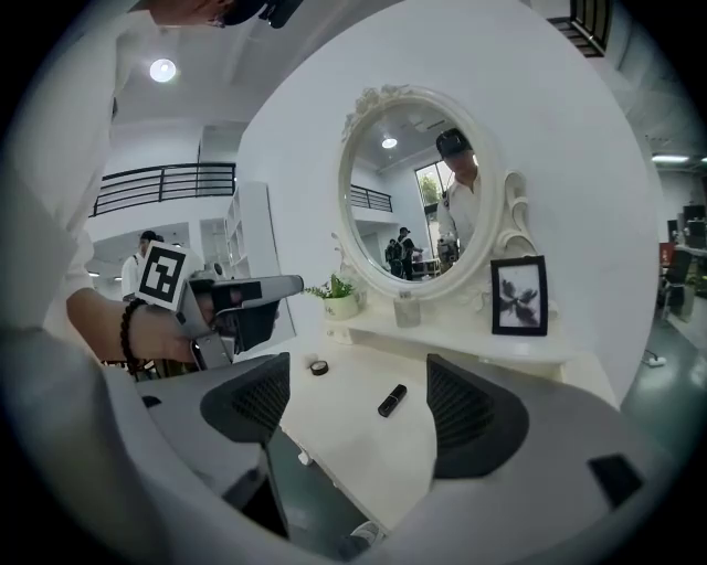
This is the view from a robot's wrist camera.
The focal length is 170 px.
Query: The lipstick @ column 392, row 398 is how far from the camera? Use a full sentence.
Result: The z-distance from the camera to the lipstick @ column 392, row 398 is 27.8 cm.
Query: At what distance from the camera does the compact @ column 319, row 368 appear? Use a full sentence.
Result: The compact @ column 319, row 368 has a depth from the camera of 42.9 cm.
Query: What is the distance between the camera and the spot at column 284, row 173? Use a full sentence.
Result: From the lens, the spot at column 284, row 173 is about 101.4 cm away.
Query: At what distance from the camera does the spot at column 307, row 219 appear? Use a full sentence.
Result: Along the camera's viewing axis, the spot at column 307, row 219 is 87.8 cm out.
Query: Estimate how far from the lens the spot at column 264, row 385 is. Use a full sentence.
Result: The range from the camera to the spot at column 264, row 385 is 6.1 cm.
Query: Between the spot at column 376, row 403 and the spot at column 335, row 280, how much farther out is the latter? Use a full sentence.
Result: Measured from the camera, the spot at column 335, row 280 sits behind the spot at column 376, row 403 by 27.5 cm.
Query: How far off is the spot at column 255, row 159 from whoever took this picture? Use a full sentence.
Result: The estimated depth of the spot at column 255, row 159 from the camera is 153.1 cm.
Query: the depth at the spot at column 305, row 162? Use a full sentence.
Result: The distance from the camera to the spot at column 305, row 162 is 79.7 cm.
